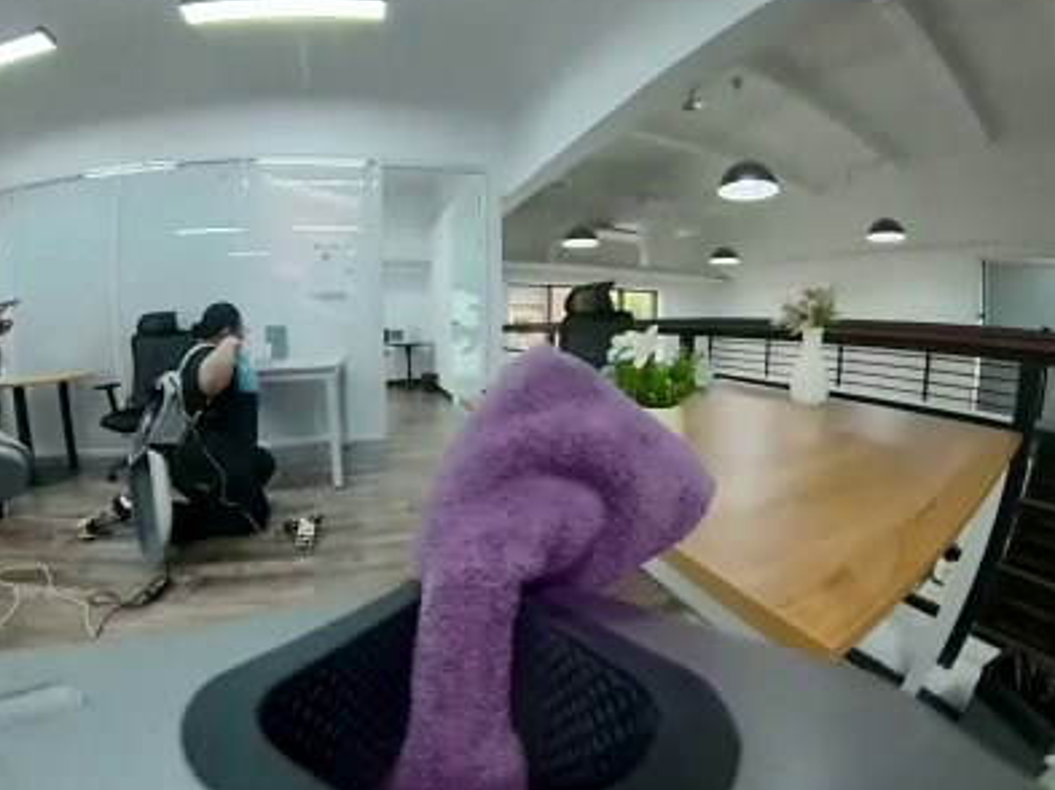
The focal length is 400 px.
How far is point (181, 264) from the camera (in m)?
2.814
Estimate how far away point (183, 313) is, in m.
2.850
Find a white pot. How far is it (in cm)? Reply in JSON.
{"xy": [806, 388], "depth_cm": 87.5}
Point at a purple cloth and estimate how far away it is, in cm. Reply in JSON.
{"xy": [562, 482], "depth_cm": 10.1}
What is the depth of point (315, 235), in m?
3.103
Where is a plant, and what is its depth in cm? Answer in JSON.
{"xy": [659, 382], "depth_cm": 58.5}
